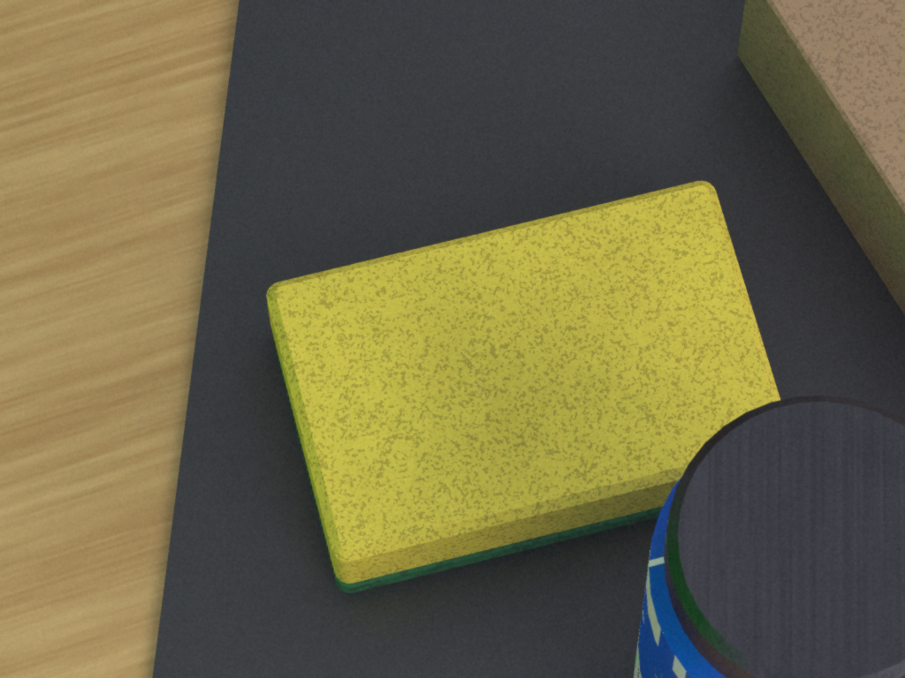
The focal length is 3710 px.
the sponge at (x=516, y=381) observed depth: 79 cm.
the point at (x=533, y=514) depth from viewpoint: 78 cm.
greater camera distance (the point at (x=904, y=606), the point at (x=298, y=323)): The point at (x=298, y=323).
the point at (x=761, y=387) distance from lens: 79 cm.
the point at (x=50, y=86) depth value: 85 cm.
